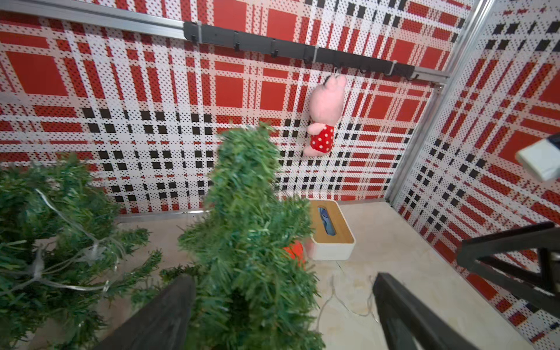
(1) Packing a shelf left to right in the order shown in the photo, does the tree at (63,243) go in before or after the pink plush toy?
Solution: before
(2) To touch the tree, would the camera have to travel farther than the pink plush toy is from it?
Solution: no
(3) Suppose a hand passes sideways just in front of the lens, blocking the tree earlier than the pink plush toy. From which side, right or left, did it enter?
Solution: left
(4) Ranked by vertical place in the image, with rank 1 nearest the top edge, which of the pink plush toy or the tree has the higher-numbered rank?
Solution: the tree
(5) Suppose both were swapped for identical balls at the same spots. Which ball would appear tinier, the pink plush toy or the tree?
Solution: the pink plush toy
